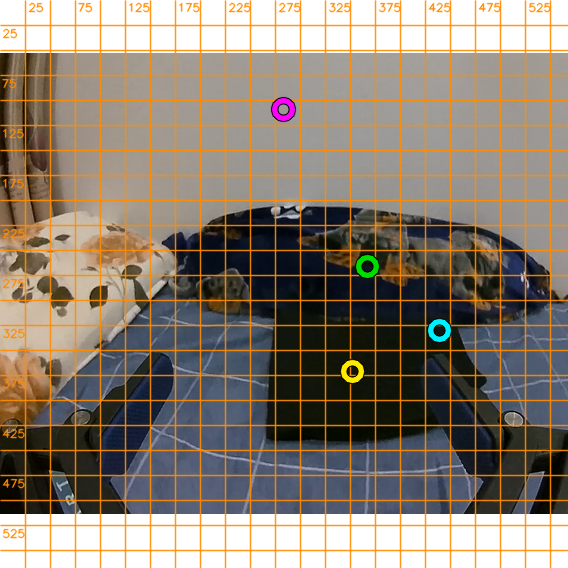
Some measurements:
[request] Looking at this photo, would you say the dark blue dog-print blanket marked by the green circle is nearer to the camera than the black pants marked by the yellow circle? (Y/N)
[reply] N
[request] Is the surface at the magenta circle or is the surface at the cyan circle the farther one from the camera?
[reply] I'd go with the surface at the magenta circle.
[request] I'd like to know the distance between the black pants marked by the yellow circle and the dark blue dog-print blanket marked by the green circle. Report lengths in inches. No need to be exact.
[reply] Close to 8 inches.
